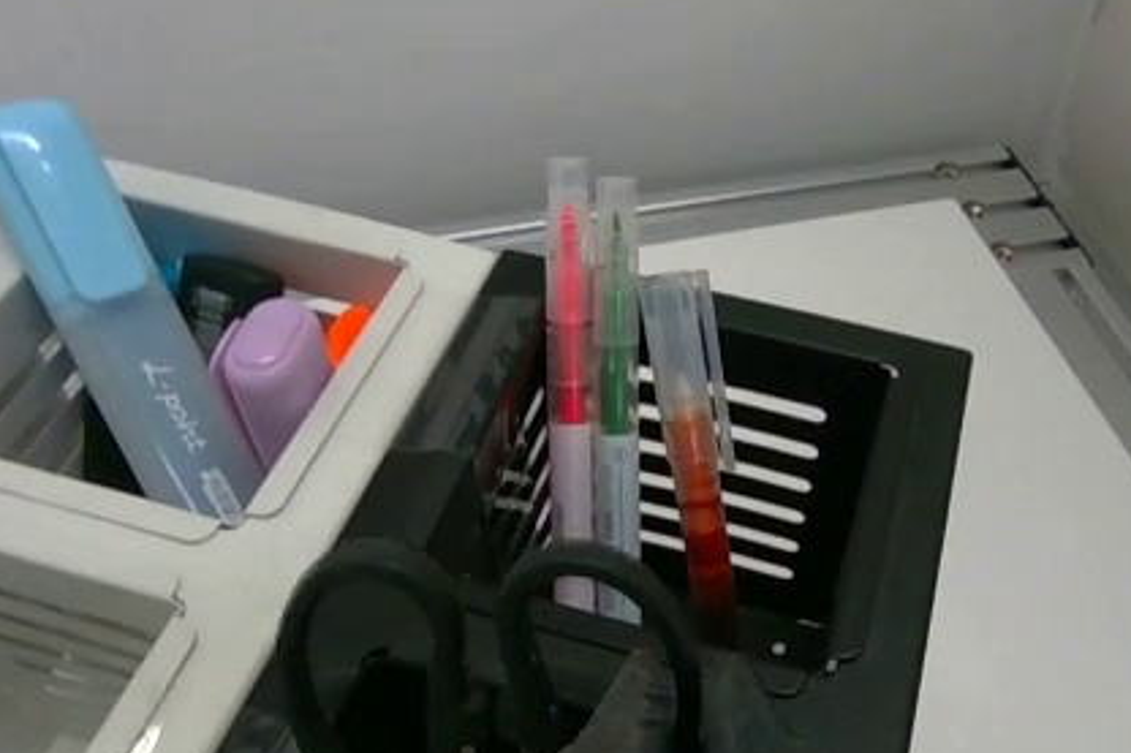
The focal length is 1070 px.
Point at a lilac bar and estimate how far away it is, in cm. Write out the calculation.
Pixel: (273, 373)
Edges: (231, 403), (328, 354)
Size in the image = sqrt((328 - 231)^2 + (403 - 354)^2) = 109 px
Physical size: about 2.0 cm
Distance = focal length * physical size / size in the image = 1070 * 2.0 / 109 = 19.6 cm
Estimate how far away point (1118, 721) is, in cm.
32.0
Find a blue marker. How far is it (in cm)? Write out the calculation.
Pixel: (107, 305)
Edges: (62, 337), (164, 286)
Size in the image = sqrt((164 - 62)^2 + (337 - 286)^2) = 114 px
Physical size: about 2.3 cm
Distance = focal length * physical size / size in the image = 1070 * 2.3 / 114 = 21.6 cm
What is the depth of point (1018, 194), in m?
0.501
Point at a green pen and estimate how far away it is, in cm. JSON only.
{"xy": [618, 346], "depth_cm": 22.6}
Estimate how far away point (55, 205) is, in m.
0.214
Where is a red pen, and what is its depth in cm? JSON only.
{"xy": [691, 455], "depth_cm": 22.9}
